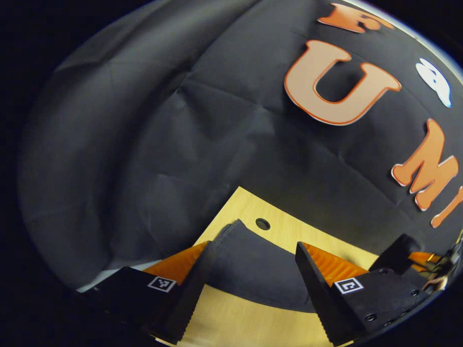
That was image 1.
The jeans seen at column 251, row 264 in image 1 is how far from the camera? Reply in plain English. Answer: The camera is 31.2 centimeters from the jeans seen at column 251, row 264 in image 1.
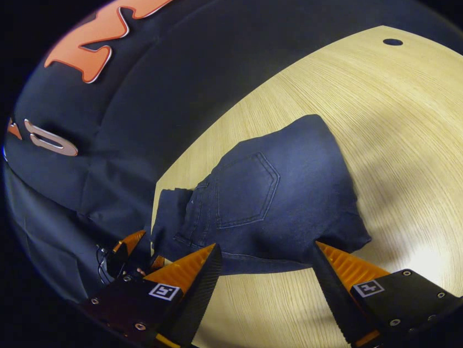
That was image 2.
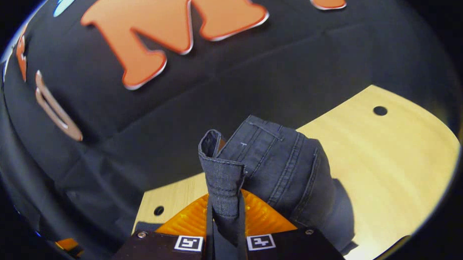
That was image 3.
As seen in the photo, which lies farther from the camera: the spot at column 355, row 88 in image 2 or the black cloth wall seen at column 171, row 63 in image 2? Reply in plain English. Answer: The black cloth wall seen at column 171, row 63 in image 2 is further.
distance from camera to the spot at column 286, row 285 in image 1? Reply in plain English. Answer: 27.7 centimeters.
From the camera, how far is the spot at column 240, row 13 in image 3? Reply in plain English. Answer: I'd estimate 27.1 centimeters.
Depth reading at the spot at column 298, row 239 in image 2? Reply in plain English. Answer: Approximately 16.5 centimeters.
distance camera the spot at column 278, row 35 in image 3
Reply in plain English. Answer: The depth is 30.6 centimeters.
